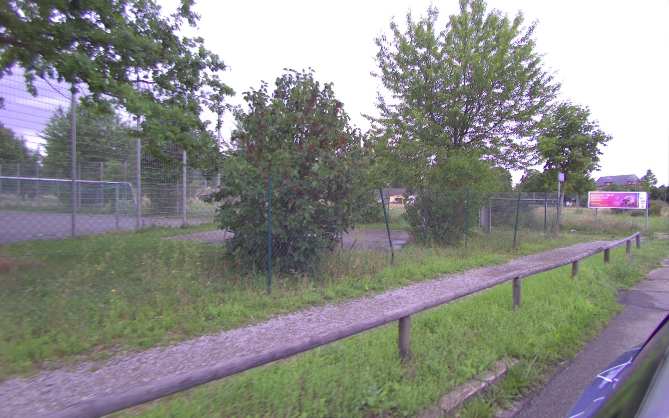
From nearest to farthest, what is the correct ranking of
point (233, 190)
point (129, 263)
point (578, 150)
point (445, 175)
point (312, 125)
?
point (233, 190), point (312, 125), point (129, 263), point (445, 175), point (578, 150)

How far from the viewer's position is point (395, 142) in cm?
1452

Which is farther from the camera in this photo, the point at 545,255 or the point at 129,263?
the point at 545,255

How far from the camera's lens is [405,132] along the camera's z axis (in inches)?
581

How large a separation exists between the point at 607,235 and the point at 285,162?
16.4 m

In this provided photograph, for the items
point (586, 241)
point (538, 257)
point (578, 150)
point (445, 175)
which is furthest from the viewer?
point (578, 150)

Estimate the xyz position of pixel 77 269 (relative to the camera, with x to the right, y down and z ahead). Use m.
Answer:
(-4.86, 1.19, 6.65)

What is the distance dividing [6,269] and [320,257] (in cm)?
564

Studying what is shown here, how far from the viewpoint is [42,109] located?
1075 centimetres

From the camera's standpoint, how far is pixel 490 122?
43.9ft

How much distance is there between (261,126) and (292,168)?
2231 mm

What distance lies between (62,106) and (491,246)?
1443 centimetres

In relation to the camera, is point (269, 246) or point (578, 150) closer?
point (269, 246)

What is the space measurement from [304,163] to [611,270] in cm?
659

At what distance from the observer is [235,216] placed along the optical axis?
671cm

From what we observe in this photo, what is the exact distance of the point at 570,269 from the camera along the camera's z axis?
6.74 meters

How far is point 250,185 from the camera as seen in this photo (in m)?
5.77

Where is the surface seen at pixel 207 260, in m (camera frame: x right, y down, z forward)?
(-2.81, 1.24, 7.97)

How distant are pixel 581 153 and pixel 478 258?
14119 mm

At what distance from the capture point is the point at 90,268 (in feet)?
21.2

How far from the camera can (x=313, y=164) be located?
228 inches

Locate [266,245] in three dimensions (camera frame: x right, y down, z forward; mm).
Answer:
(-1186, 720, 6411)

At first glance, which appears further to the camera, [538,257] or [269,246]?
[538,257]
